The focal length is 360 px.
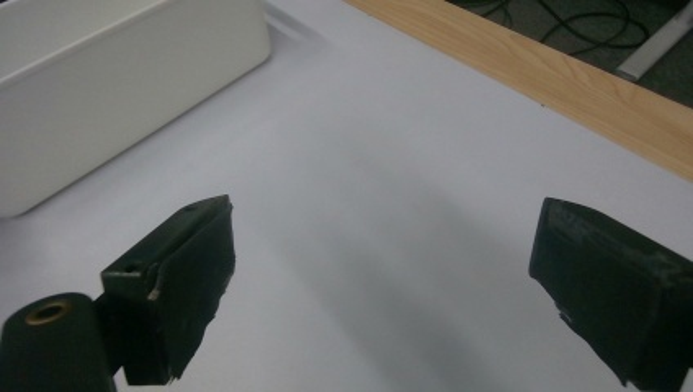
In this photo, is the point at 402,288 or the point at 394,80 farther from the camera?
the point at 394,80

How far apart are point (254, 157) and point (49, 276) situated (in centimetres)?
16.4

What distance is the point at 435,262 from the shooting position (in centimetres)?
23.1

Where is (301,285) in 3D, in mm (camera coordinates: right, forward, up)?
(-29, 230, -58)

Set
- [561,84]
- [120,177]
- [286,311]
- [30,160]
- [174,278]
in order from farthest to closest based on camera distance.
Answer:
[561,84] → [120,177] → [30,160] → [286,311] → [174,278]

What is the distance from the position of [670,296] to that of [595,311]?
15mm

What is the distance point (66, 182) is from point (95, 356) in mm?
295

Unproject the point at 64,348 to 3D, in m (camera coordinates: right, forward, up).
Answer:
(-0.040, 0.051, -0.022)

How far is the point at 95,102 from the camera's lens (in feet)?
0.839

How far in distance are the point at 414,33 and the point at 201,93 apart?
0.232 metres

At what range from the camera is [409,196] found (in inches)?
10.15

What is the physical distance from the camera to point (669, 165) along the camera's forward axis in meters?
0.262

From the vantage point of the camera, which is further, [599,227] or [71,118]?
[71,118]

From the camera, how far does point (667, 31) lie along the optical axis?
4.016 feet

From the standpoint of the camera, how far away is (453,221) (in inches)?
9.65

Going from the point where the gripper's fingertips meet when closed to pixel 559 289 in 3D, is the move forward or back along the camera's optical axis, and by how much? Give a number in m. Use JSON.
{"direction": "back", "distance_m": 0.035}

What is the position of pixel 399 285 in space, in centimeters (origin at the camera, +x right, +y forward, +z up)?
(3.4, 22.5, -5.7)

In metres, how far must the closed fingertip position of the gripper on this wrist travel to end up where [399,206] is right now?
0.145

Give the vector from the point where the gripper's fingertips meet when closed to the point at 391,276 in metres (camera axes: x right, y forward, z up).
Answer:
(0.020, 0.116, -0.046)

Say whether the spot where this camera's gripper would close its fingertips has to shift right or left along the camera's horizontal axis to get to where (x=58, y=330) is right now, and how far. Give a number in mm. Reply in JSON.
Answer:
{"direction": "left", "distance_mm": 53}

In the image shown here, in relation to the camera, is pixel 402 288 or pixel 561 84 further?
pixel 561 84

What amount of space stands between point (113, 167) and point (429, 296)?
0.888 feet

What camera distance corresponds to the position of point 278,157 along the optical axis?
0.942ft

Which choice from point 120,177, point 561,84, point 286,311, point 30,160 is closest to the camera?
point 286,311

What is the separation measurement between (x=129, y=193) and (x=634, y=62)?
148.7cm

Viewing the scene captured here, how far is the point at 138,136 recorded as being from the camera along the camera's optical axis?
296 millimetres

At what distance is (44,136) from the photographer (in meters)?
0.246
